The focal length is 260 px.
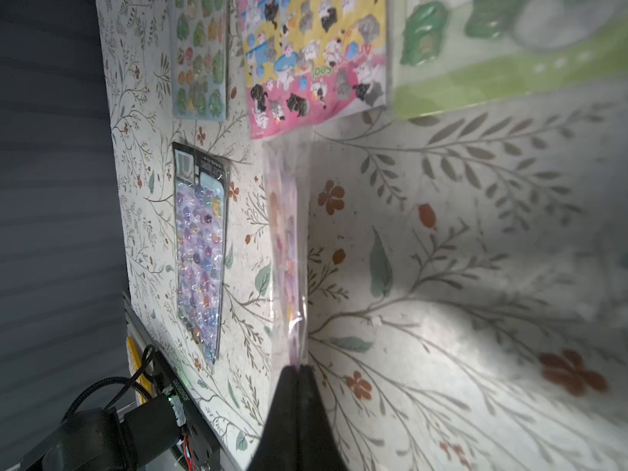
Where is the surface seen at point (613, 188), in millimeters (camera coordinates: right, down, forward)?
(80, -12, 75)

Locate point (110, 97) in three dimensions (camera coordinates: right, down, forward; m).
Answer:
(-0.302, -0.191, 0.372)

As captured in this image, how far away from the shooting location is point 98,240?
490mm

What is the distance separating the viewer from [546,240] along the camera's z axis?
0.085 meters

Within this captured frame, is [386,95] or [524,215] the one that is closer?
[524,215]

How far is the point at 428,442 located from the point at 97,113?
60.9 centimetres

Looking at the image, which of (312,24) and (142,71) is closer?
(312,24)

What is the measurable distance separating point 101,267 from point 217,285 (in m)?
0.436

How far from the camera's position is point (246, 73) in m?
0.163

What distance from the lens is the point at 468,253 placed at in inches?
3.92

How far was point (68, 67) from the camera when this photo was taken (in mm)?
401

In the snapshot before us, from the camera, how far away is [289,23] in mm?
136

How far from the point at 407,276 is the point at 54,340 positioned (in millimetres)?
665

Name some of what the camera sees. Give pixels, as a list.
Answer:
- pink-purple sheet (288, 252)

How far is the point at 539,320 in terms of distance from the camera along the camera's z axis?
3.53 inches

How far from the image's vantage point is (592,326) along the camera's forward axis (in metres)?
0.082

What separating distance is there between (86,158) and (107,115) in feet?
0.262

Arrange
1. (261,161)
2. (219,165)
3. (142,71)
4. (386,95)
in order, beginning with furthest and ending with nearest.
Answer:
(142,71) > (219,165) > (261,161) > (386,95)
